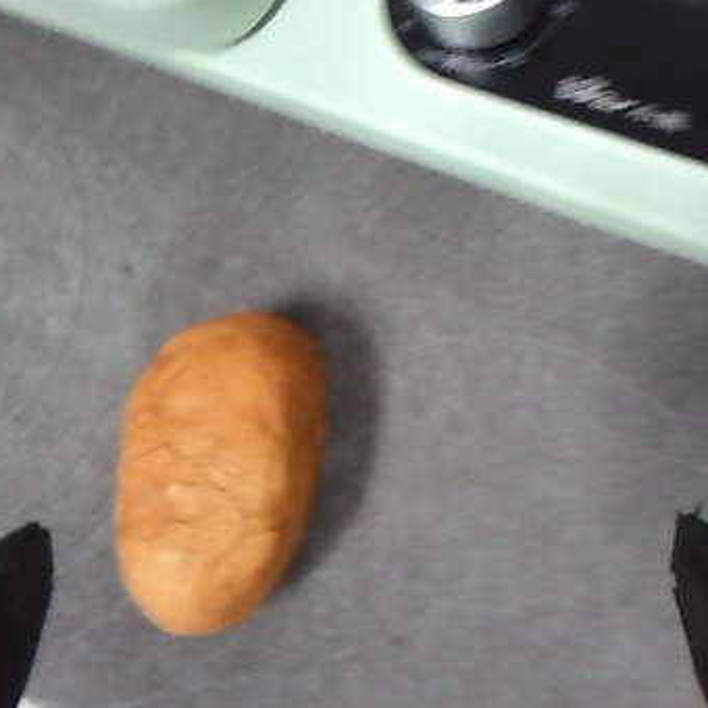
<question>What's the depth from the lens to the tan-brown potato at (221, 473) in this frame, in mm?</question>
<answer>251 mm</answer>
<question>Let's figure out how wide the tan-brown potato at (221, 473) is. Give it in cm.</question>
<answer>5.5 cm</answer>
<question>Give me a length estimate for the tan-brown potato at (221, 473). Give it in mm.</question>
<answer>87 mm</answer>
